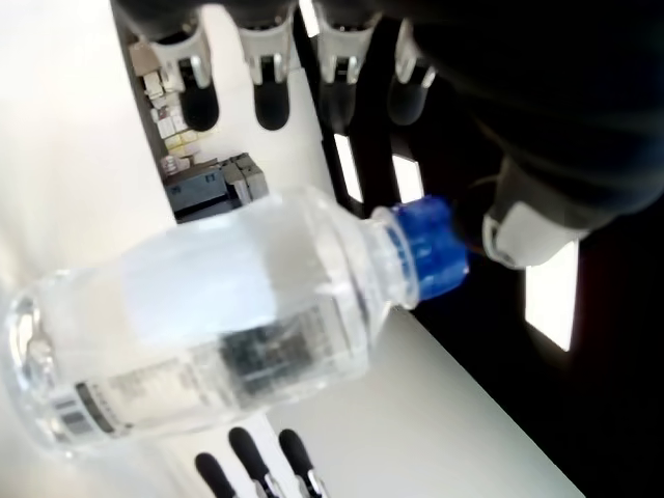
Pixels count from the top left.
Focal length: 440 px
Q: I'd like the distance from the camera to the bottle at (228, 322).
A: 9.5cm
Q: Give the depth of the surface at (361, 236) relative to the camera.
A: 11.1cm
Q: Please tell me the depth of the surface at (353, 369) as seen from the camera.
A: 10.8cm
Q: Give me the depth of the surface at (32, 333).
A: 9.5cm
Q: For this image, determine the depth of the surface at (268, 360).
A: 9.8cm
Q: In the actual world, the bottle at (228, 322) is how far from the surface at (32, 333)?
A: 6.1cm
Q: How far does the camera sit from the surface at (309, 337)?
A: 9.9cm
